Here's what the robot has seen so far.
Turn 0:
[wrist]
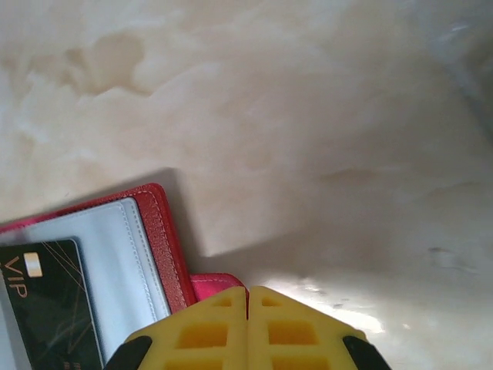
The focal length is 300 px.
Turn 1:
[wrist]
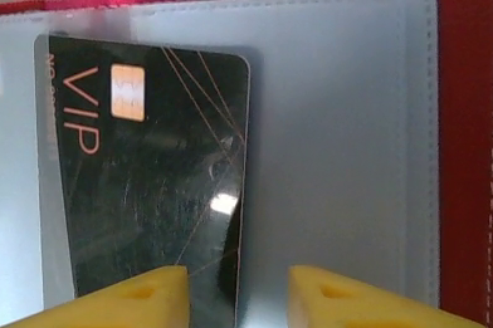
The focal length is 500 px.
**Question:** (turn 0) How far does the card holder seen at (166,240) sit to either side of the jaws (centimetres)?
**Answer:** Close to 3.4 cm to the left.

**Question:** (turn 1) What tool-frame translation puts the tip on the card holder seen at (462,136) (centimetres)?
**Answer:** 3.9 cm to the right, 3.0 cm up and 0.6 cm forward.

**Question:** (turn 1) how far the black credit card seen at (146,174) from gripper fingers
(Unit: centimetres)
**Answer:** About 3.1 cm.

